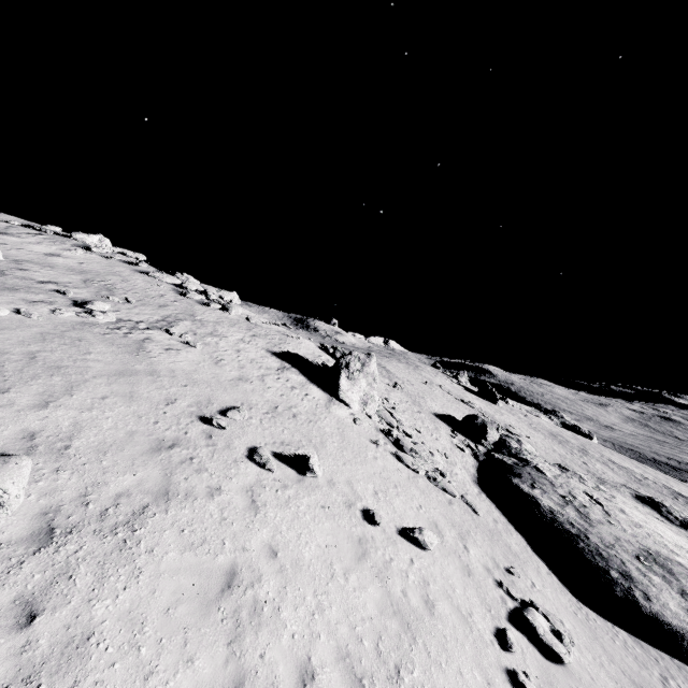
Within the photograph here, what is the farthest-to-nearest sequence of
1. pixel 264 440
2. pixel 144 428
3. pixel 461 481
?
pixel 461 481, pixel 264 440, pixel 144 428

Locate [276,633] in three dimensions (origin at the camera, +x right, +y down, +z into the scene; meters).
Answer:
(-1.18, 5.09, 6.04)

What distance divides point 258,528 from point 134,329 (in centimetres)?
1183

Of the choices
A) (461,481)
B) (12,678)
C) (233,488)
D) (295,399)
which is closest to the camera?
(12,678)

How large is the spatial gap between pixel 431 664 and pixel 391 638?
3.01 feet

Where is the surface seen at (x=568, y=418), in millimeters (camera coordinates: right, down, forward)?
(50618, 16873, 77688)

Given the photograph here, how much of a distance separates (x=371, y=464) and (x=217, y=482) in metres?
7.06

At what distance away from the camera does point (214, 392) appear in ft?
43.8

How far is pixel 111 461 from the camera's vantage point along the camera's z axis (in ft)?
26.2

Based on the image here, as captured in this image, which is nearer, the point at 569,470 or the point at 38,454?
the point at 38,454

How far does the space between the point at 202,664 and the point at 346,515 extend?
221 inches

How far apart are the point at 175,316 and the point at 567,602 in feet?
71.0

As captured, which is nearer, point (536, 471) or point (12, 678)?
point (12, 678)

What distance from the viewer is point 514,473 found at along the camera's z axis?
836 inches

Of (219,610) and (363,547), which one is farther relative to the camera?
(363,547)

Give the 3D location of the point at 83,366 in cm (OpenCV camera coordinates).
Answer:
(-853, 72, 1125)

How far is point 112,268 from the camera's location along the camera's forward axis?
72.6ft

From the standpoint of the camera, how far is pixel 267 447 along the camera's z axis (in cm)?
1151

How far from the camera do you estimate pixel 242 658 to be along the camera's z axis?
5.44 metres

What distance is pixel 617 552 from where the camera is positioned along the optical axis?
15.5 metres

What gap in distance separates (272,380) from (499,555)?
467 inches

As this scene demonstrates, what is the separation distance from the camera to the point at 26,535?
5711 mm

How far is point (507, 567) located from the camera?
12.4m
